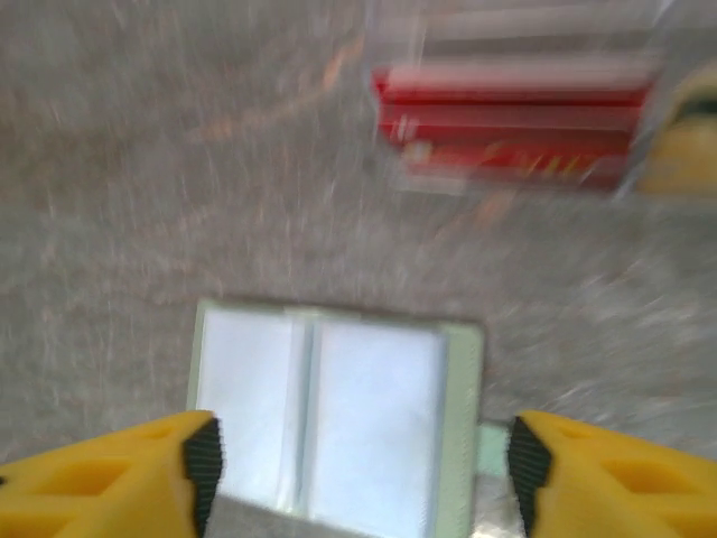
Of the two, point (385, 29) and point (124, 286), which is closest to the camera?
Point (385, 29)
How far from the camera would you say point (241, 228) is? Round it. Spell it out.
Twenty-five centimetres
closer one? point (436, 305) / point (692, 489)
Point (692, 489)
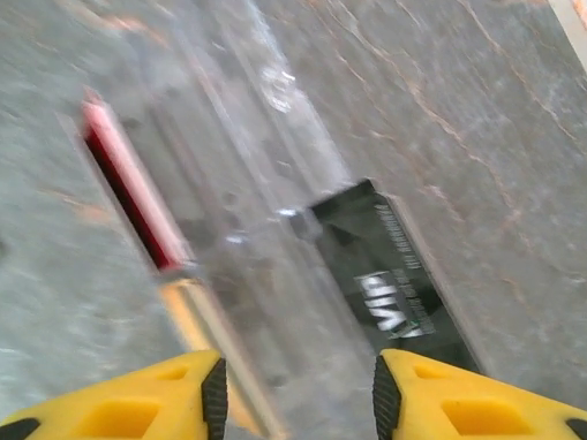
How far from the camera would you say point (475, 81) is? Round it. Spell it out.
Thirty centimetres
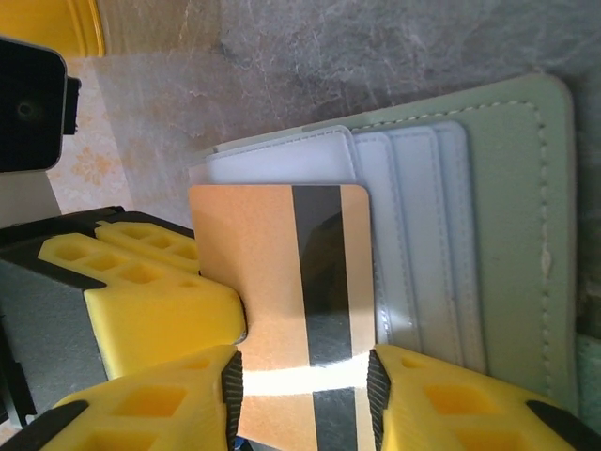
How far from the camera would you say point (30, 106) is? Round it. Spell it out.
Twelve centimetres
